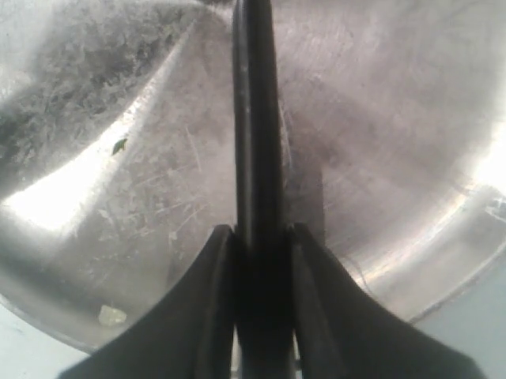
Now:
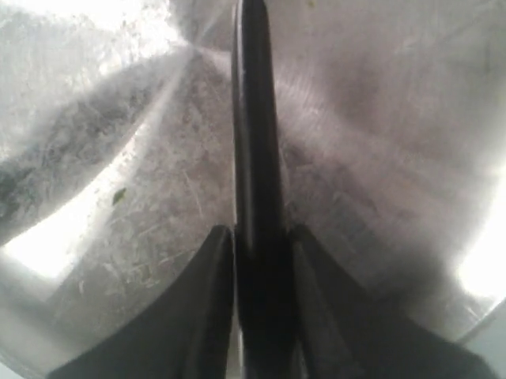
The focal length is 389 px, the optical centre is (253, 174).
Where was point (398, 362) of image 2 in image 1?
on the gripper
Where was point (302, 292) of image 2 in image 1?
on the gripper
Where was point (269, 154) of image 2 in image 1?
moved
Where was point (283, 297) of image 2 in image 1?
on the gripper
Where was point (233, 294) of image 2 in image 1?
on the gripper
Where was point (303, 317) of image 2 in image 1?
on the gripper
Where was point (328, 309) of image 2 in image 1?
on the gripper
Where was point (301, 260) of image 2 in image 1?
on the gripper
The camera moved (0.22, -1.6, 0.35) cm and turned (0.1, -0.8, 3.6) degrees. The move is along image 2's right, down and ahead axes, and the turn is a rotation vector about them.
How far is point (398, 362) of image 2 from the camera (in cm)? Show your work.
Same point in image 1: it moves with the camera, so can't triangulate
Depth by eye ≈ 6.0 cm
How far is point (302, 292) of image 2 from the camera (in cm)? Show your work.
Same point in image 1: it moves with the camera, so can't triangulate
Depth by eye ≈ 9.2 cm
